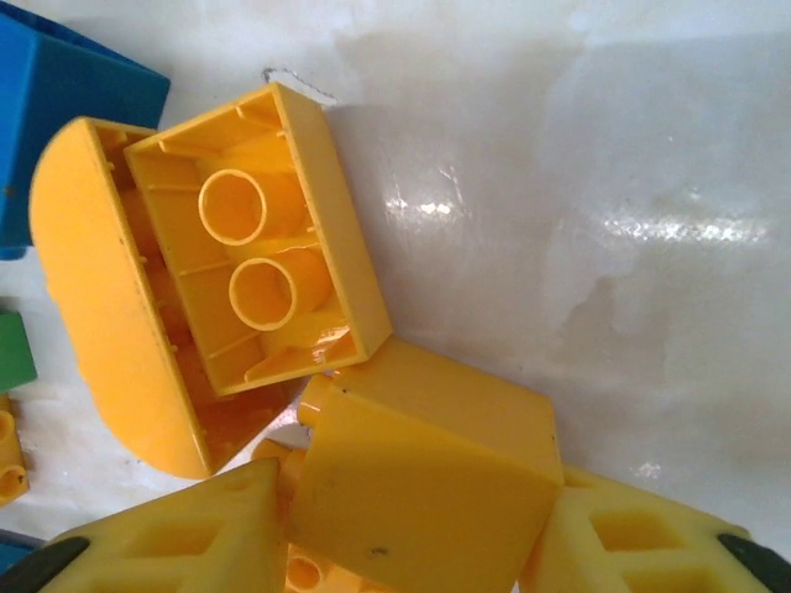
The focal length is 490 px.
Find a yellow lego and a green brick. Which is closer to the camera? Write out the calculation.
Yellow lego: at (242, 185), depth ≈ 8.6 cm
Green brick: at (17, 370), depth ≈ 12.6 cm
Compare the depths: 8.6 < 12.6
Answer: yellow lego
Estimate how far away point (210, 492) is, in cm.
7.6
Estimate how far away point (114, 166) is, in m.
0.083
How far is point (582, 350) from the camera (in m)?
0.097
